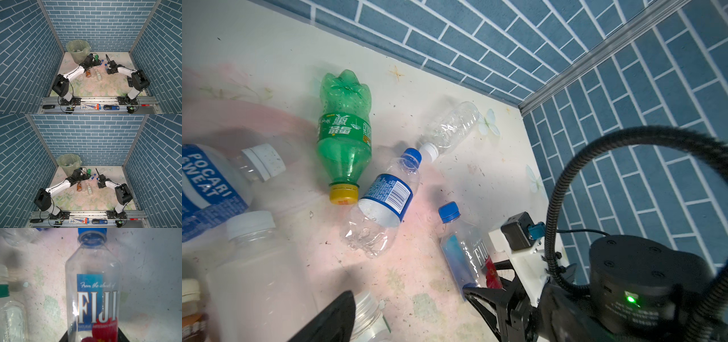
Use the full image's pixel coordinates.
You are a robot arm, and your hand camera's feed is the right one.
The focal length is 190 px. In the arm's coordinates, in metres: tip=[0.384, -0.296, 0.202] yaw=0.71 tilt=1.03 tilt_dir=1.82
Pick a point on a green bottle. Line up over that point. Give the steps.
Green bottle: pixel (344, 133)
Spot straight below the gripper: (351, 286)
Gap right in the picture ≈ -0.049 m
Gap up in the picture ≈ 0.152 m
Picture right, in the arm's axes = (cos(yaw), sin(yaw)) = (cos(0.71), sin(0.71)) = (0.758, 0.652)
Picture up, in the arm's axes = (-sin(yaw), cos(yaw)) = (-0.652, 0.758)
Move = gap right · picture right + gap up · picture up = -0.049 · (0.758, 0.652) + 0.152 · (-0.652, 0.758) = (-0.136, 0.083) m
Goal = tip + move = (0.384, -0.296) + (-0.136, 0.083) = (0.248, -0.213) m
Distance to move = √((-0.136)² + 0.083²) = 0.159 m
Lined up to begin with (within 0.02 m)? 0.159 ≥ 0.02, so no
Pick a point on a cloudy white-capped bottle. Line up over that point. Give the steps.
Cloudy white-capped bottle: pixel (255, 266)
Spot straight below the gripper: (351, 286)
Gap right in the picture ≈ -0.087 m
Gap up in the picture ≈ 0.018 m
Picture right, in the arm's axes = (cos(yaw), sin(yaw)) = (cos(0.71), sin(0.71)) = (0.758, 0.652)
Picture up, in the arm's axes = (-sin(yaw), cos(yaw)) = (-0.652, 0.758)
Move = gap right · picture right + gap up · picture up = -0.087 · (0.758, 0.652) + 0.018 · (-0.652, 0.758) = (-0.078, -0.043) m
Goal = tip + move = (0.384, -0.296) + (-0.078, -0.043) = (0.306, -0.339) m
Distance to move = √((-0.078)² + (-0.043)²) = 0.089 m
Lined up to begin with (within 0.02 m)? 0.089 ≥ 0.02, so no
